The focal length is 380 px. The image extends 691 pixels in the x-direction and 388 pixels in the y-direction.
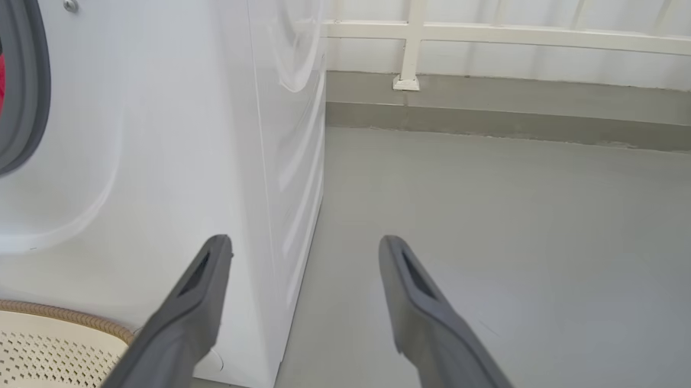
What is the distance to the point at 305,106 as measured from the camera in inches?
16.43

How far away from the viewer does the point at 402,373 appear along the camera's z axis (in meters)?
0.478

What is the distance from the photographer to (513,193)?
78.9 cm

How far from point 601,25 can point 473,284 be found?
2.538 ft

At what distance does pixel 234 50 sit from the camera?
0.196m

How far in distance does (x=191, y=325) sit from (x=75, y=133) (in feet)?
0.801

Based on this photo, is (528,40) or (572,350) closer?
(572,350)

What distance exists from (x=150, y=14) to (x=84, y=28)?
60 millimetres

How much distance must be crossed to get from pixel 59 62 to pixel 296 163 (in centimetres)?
24.2

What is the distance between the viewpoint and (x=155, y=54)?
7.22 inches

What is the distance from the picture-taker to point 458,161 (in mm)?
868

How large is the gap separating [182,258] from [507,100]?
91.5 centimetres

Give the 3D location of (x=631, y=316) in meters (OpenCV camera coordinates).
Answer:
(0.399, 0.172, 0.573)

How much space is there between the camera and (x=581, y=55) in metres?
1.033

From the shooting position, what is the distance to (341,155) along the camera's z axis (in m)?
0.870

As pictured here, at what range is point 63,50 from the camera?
8.00 inches

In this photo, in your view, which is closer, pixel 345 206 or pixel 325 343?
pixel 325 343

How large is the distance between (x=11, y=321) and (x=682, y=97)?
4.790 ft

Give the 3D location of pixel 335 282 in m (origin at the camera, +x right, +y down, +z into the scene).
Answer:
(-0.017, 0.137, 0.587)

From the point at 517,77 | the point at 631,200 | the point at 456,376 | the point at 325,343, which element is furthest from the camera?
the point at 517,77

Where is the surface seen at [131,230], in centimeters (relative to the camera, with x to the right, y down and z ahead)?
(-16.6, 2.9, 27.1)

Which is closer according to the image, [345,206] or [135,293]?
[135,293]

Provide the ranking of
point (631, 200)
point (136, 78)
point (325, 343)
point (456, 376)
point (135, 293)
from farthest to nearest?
1. point (631, 200)
2. point (325, 343)
3. point (135, 293)
4. point (136, 78)
5. point (456, 376)
